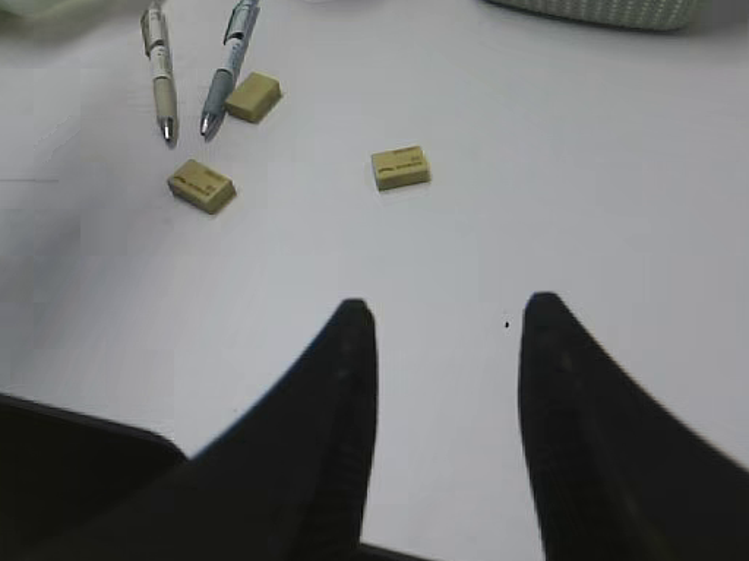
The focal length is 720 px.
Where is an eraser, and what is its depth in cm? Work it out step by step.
Location: (196, 184)
Opposite edges: (176, 173), (229, 201)
Size in the image = √((229 − 176)² + (201 − 173)²) = 60 px
Actual size ≈ 3.5 cm
Depth = focal length × actual size / size in the image = 720 × 3.5 / 60 = 42.0 cm
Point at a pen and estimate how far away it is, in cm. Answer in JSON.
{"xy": [245, 13], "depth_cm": 51.3}
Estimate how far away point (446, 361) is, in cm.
35.9
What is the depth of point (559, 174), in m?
0.434
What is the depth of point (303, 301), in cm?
37.9
